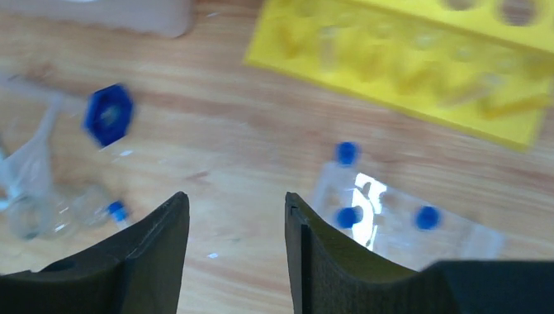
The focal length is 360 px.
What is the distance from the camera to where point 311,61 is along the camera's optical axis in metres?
0.29

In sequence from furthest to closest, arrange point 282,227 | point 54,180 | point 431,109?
point 54,180 > point 282,227 > point 431,109

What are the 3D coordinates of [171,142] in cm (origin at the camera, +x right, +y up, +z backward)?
(-9.7, 1.3, -32.0)

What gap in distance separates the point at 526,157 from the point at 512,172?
0.60 inches

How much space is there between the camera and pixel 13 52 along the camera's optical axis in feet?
1.12

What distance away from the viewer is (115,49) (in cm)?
32.9

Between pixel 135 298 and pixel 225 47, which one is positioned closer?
pixel 135 298

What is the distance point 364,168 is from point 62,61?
0.31 m

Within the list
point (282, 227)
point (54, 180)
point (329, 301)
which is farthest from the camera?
point (54, 180)

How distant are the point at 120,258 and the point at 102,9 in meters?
0.23

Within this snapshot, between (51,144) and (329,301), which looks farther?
(51,144)

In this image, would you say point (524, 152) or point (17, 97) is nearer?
point (524, 152)

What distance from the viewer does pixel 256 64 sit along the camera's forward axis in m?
0.31

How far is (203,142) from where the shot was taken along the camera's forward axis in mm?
317

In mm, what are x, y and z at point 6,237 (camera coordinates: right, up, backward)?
(-274, -82, -338)

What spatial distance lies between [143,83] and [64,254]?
18.3 cm

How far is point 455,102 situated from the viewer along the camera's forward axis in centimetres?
28.1

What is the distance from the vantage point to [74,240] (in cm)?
32.9

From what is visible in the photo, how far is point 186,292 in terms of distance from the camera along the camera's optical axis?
1.031ft

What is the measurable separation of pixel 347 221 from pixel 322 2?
0.18 metres

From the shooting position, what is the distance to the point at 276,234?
1.007ft

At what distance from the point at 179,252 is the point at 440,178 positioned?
0.24 m

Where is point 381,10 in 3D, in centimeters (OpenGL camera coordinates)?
(6.2, 8.8, -21.6)
